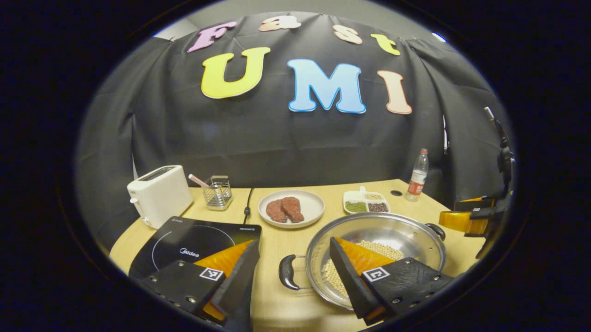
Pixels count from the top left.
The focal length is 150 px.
Question: Where along the depth axis is the spot at [267, 162], counting from the camera in inches? Digits only.
Answer: 26.9

Question: I'm trying to tell which is farther from the camera, the spot at [301, 238] or the induction cooktop at [194, 240].
Answer: spot at [301, 238]

Question: does the spot at [317, 102] sit further than 50 inches away from the lens
Answer: No

Question: If you stretched a string from the spot at [301, 238] straight to the induction cooktop at [194, 240], how long would it be in inches? Digits only.
Answer: 11.0

